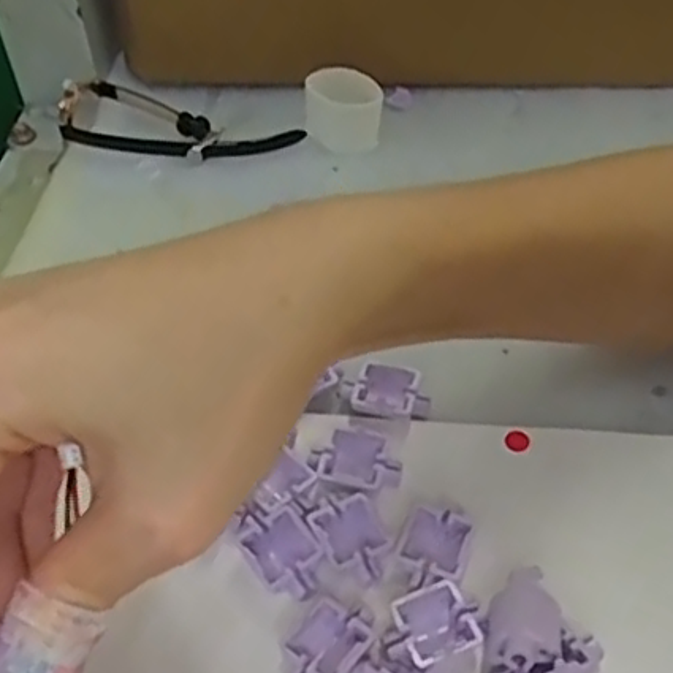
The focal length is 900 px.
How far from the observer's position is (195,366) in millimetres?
162

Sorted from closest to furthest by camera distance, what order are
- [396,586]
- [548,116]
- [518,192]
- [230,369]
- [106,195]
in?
1. [230,369]
2. [518,192]
3. [396,586]
4. [106,195]
5. [548,116]

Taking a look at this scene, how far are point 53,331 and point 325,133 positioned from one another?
255mm

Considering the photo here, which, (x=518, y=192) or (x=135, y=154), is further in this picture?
(x=135, y=154)

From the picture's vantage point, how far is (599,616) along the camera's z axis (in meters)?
0.26

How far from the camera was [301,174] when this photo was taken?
38.4 cm

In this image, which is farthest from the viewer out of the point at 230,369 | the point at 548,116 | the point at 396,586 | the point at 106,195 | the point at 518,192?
the point at 548,116

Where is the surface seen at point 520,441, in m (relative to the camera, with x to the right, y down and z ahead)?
(0.059, 0.034, 0.290)

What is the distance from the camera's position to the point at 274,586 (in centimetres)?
25.6

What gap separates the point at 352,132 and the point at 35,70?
0.15 m

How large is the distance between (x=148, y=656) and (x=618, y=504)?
0.15m

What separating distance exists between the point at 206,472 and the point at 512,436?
15.1cm

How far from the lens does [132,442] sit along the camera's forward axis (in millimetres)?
161

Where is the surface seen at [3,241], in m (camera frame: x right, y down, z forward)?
(-0.137, -0.039, 0.367)

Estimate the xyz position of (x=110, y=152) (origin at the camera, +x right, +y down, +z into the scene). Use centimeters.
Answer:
(-9.9, -8.0, 39.3)

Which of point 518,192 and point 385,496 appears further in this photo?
point 385,496

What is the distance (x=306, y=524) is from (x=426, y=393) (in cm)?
6.3

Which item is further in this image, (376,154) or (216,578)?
(376,154)

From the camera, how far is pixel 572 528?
27.4 cm

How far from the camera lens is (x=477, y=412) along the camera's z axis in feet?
0.97

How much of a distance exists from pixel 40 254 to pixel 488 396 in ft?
0.61

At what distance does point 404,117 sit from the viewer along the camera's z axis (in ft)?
1.37

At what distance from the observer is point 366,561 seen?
0.26m
